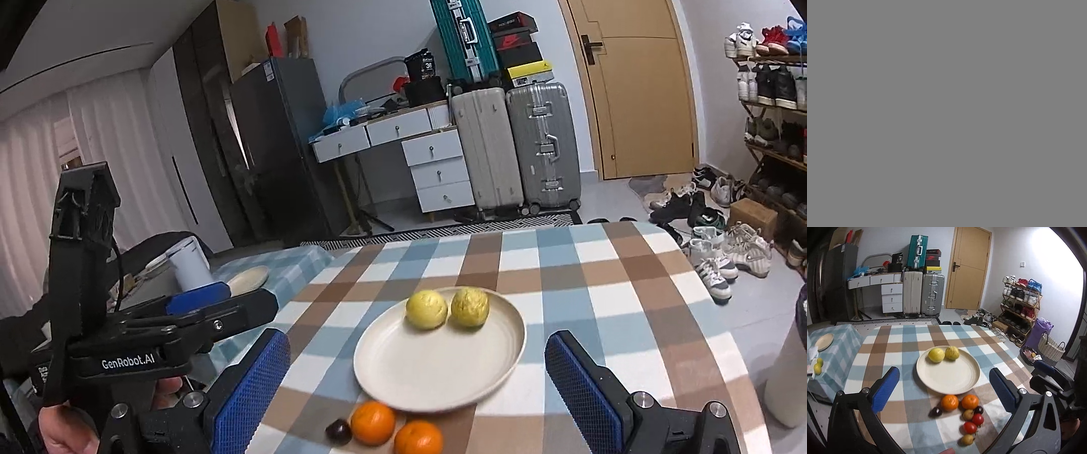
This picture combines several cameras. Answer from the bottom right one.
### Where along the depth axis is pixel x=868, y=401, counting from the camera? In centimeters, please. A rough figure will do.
5 centimeters

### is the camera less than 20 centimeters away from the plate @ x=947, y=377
no

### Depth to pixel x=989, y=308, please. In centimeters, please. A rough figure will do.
237 centimeters

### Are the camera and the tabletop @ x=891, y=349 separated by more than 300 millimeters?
yes

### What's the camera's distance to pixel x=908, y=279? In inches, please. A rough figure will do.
55 inches

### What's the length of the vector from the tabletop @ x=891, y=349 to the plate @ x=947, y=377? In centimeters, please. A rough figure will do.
24 centimeters

